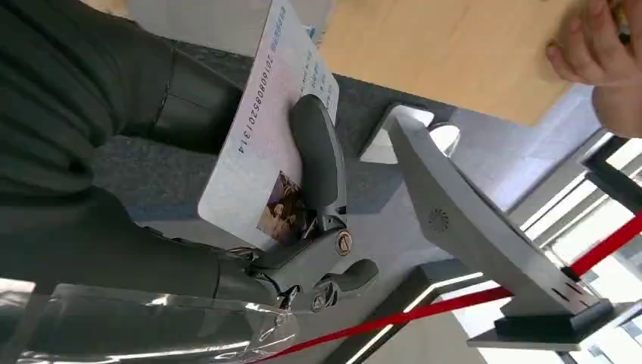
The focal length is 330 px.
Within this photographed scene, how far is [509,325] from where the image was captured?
97.5 centimetres

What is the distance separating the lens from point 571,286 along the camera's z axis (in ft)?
3.36

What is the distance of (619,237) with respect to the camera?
111.8 centimetres

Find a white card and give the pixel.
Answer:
[262, 129]

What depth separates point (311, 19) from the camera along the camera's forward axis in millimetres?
225

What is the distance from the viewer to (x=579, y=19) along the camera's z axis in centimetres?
37.8
